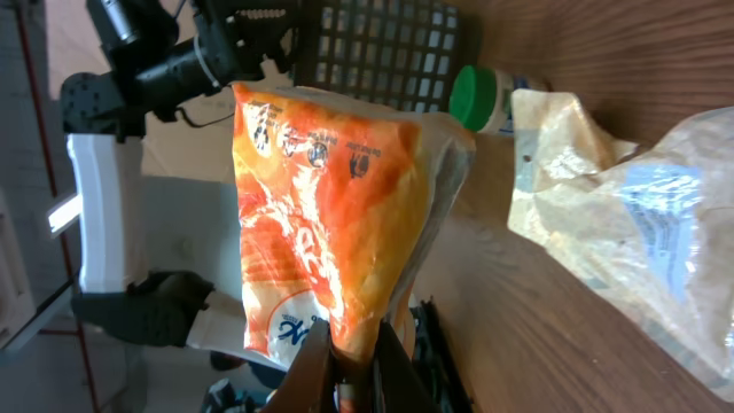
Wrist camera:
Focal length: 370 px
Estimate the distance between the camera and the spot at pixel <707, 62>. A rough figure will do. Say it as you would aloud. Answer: twenty-three centimetres
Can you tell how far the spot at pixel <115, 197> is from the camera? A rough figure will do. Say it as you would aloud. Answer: forty-one centimetres
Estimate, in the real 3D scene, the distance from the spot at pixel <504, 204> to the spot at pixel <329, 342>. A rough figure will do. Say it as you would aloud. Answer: forty centimetres
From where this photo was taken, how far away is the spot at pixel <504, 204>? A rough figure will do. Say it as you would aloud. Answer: forty-four centimetres
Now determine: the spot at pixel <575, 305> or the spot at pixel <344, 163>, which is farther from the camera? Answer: the spot at pixel <575, 305>
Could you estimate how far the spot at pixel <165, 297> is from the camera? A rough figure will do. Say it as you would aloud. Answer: forty-three centimetres
